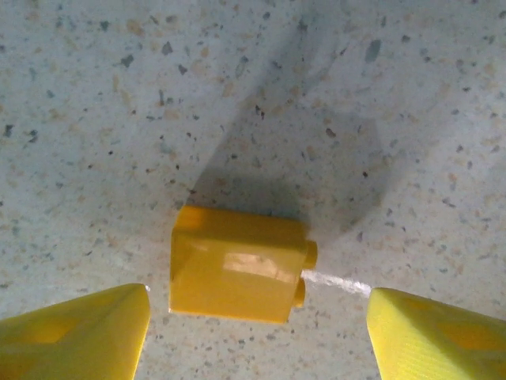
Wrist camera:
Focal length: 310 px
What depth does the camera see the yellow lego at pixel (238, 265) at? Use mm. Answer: Roughly 90 mm from the viewpoint.
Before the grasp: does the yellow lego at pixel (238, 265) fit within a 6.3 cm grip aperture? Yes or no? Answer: Yes.
